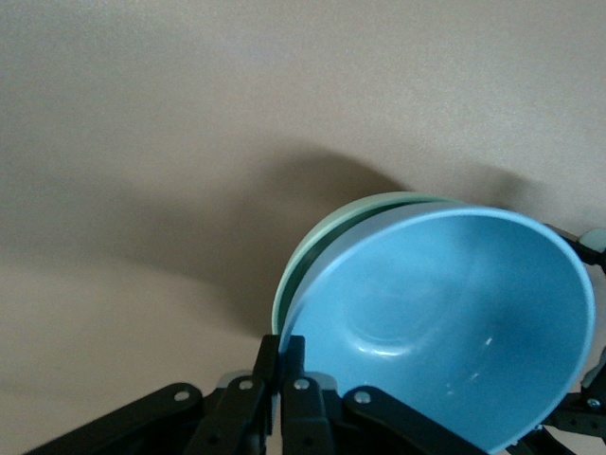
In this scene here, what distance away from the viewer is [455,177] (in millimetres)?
219

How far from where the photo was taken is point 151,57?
184mm

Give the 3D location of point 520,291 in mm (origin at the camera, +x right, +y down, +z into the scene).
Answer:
(98, 27, 167)

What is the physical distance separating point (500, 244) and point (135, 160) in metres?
0.190

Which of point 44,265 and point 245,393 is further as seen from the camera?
point 44,265

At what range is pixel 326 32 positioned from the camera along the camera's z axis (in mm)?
185

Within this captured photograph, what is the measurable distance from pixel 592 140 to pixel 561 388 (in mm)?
148

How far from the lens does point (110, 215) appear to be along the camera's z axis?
21.2cm

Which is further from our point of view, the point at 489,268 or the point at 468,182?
the point at 468,182

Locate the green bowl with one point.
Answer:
(312, 251)

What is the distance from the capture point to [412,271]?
0.186m

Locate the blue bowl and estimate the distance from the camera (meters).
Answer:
[444,331], 0.195 meters

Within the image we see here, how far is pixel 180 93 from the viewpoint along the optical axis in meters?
0.191

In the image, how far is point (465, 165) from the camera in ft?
0.709

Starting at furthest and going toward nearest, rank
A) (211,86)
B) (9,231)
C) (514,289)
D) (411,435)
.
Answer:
(9,231)
(211,86)
(514,289)
(411,435)

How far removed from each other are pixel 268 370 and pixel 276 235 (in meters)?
0.104

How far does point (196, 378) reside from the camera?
26.0 centimetres

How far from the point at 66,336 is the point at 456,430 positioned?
0.241 meters

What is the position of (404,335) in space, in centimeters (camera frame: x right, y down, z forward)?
(5.4, 5.7, 20.0)
